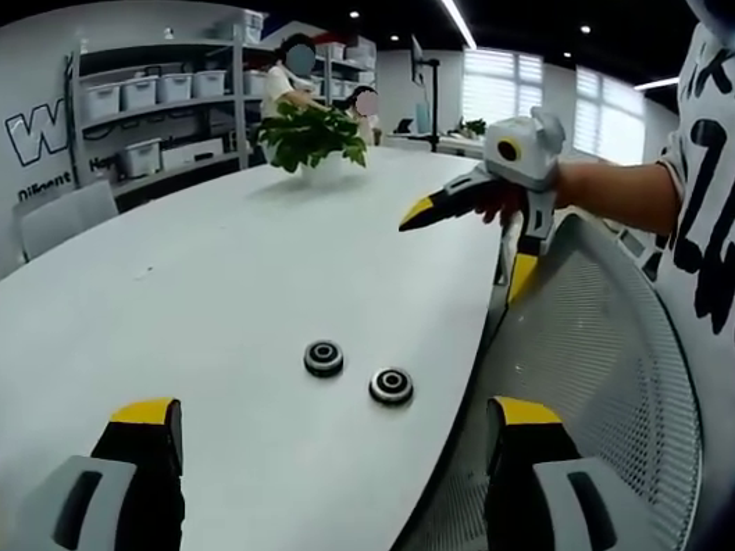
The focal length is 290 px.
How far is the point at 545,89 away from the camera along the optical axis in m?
3.74

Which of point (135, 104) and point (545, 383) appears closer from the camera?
point (545, 383)

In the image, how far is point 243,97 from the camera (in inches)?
82.75

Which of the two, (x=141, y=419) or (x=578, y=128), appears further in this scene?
(x=578, y=128)

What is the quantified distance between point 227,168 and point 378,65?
3.99 metres

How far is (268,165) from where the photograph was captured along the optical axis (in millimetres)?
1345

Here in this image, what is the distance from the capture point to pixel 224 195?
3.023ft

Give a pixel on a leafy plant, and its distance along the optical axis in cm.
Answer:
(306, 138), 83.8 cm

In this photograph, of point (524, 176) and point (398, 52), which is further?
point (398, 52)

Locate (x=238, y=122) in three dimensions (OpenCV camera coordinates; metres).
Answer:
(-1.140, -1.372, 2.194)

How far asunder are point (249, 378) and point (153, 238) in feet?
1.88

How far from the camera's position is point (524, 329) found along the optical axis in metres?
0.32

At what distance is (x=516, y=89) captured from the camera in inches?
157.27

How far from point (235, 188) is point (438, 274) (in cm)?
85.4

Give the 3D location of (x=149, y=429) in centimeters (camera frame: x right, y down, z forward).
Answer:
(-6.9, 5.1, 6.5)

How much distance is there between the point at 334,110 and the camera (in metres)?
0.88

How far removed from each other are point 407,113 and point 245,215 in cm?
514.8

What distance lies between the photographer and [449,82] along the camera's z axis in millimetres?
4419
